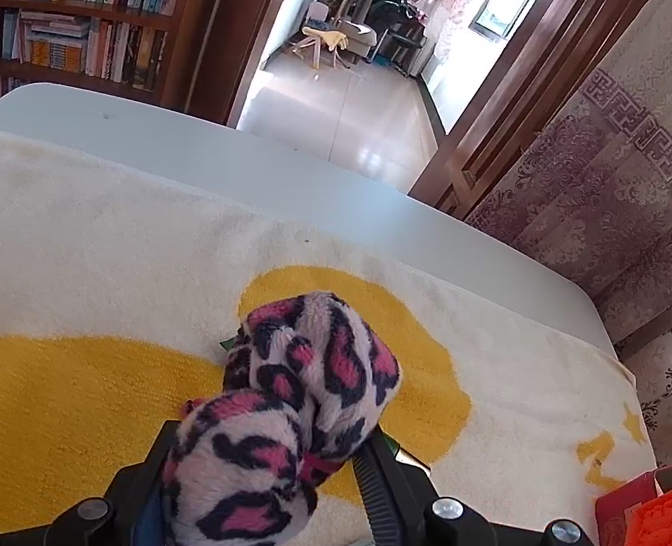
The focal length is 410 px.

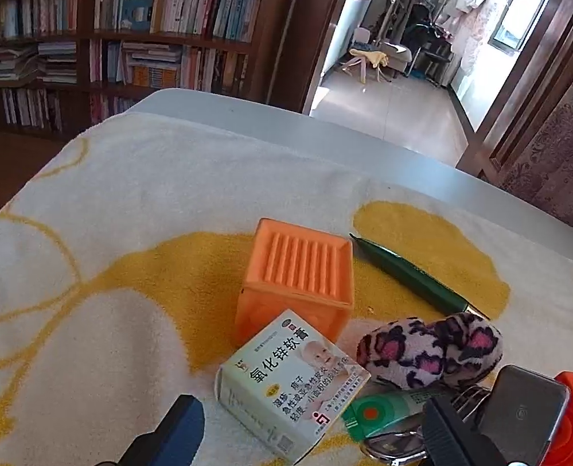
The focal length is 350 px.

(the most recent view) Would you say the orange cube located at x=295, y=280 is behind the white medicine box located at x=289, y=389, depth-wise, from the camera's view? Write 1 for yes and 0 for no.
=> 1
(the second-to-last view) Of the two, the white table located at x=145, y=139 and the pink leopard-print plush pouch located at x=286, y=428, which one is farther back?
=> The white table is more distant.
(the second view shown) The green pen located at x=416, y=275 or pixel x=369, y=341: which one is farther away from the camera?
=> Farther: the green pen located at x=416, y=275
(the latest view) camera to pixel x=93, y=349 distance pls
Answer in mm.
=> Maybe 165 mm.
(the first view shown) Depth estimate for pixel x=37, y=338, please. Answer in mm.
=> It's about 159 mm away.
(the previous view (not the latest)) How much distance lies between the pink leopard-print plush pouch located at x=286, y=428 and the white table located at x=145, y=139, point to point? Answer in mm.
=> The distance is about 321 mm.
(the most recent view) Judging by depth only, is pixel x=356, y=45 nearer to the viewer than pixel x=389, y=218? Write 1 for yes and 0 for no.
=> 0
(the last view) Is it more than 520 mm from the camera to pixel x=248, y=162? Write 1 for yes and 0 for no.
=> 0
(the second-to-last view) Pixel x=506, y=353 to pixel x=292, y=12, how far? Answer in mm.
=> Roughly 2934 mm.
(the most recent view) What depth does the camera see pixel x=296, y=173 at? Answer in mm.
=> I'd estimate 341 mm.
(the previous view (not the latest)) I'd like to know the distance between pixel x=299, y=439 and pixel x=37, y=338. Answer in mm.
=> Straight line: 153 mm.
